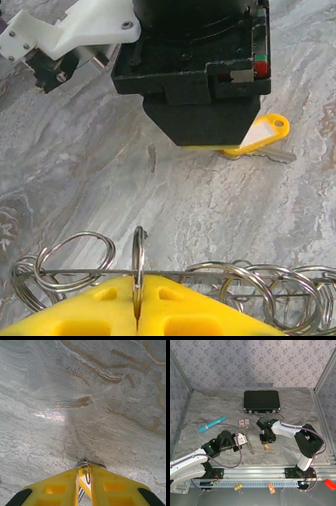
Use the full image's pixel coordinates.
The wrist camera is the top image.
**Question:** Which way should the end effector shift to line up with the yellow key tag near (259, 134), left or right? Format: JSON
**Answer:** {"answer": "right"}

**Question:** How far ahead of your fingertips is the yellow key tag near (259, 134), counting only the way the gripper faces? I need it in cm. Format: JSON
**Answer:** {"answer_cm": 16.6}

